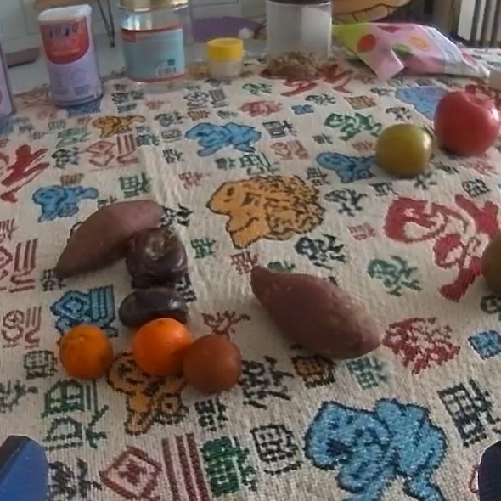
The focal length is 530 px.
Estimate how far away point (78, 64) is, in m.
0.551
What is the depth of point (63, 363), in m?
0.287
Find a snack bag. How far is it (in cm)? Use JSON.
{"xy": [391, 47], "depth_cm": 60.9}
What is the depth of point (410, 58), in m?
0.618
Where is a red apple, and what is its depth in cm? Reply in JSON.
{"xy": [466, 123], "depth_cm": 46.2}
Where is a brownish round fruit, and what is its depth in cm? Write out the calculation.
Location: (211, 365)
Opposite edges: (212, 333), (212, 393)
Apparent size = 393 - 333 = 60 px
Physical size ~ 3.3 cm
Distance from the camera = focal length * physical size / apparent size = 530 * 3.3 / 60 = 29.1 cm
